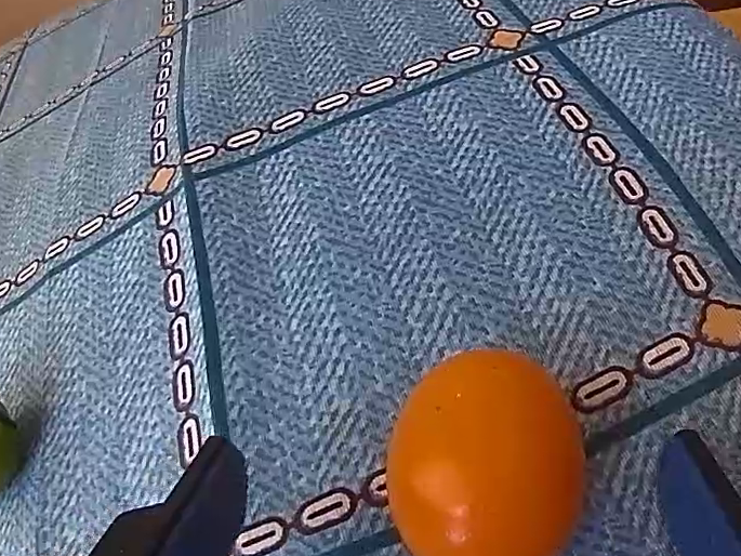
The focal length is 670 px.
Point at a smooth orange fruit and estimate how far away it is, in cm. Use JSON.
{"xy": [486, 468], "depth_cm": 10.2}
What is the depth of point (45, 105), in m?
0.290
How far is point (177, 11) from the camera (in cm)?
30.6
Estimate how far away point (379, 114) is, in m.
0.208
